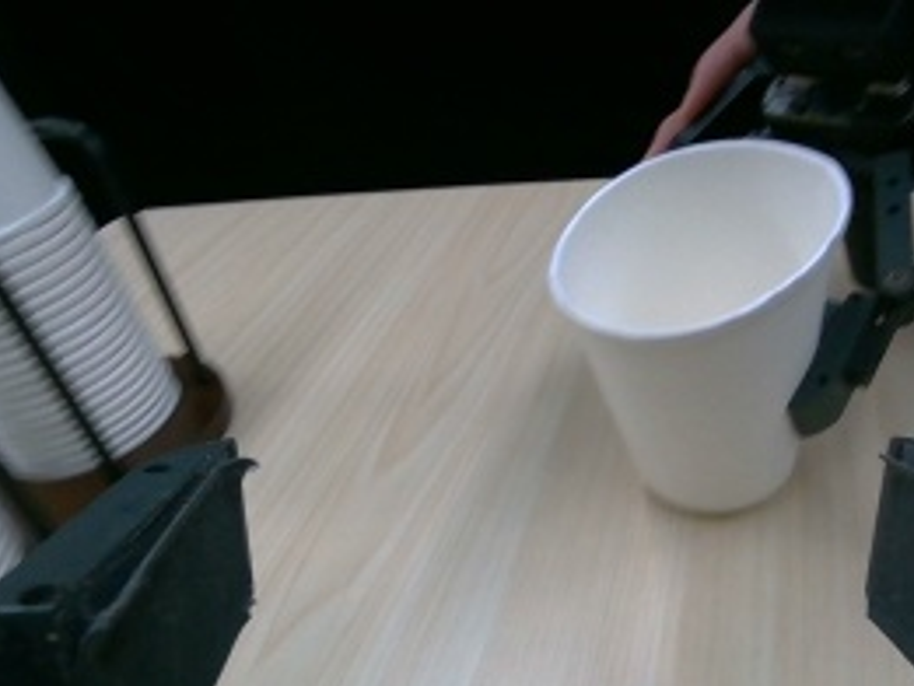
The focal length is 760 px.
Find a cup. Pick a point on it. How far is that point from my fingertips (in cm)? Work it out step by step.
Where the fingertips would meet: at (565, 471), depth ≈ 11.4 cm
Cup: at (695, 253), depth ≈ 25.4 cm
Ahead = object depth − fingertip depth = 25.4 − 11.4 = 14.0 cm
Right of the fingertips ≈ 5.5 cm
Down from the fingertips ≈ -6.3 cm
Total distance = √(ahead² + right² + down²) = √(14.0² + 5.5² + (-6.3)²) = 16.3 cm
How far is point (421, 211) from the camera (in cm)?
49.1
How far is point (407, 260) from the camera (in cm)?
44.0
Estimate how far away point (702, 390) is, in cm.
20.3
